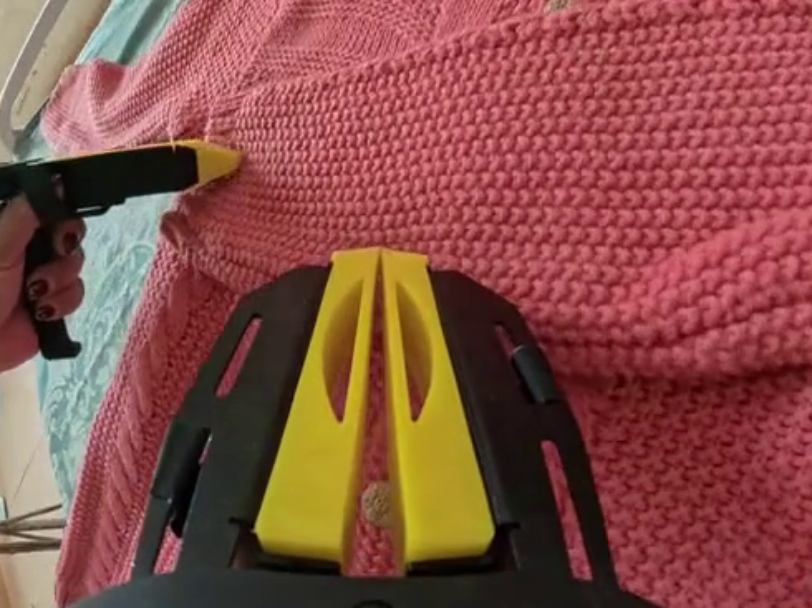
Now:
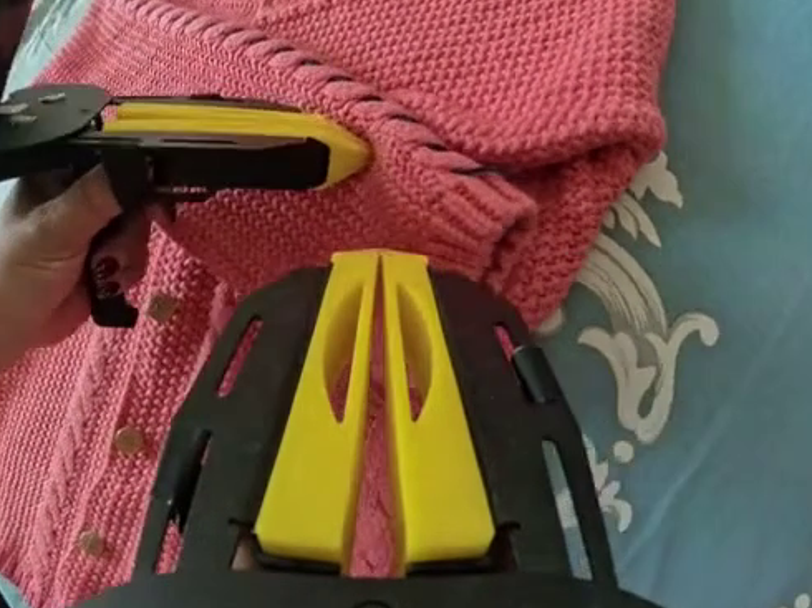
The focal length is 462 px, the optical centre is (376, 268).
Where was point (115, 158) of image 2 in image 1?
moved
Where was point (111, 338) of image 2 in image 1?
hidden
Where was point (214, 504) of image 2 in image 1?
on the gripper
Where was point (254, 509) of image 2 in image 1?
on the gripper
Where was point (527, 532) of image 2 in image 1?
on the gripper
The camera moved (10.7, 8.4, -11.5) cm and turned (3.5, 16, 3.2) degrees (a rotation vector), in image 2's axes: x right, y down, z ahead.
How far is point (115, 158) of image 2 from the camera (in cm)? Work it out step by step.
In image 1: it moved, so can't triangulate
Estimated depth ≈ 15.7 cm
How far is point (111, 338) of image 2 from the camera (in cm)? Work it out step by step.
In image 1: hidden, so can't triangulate
Estimated depth ≈ 30.4 cm
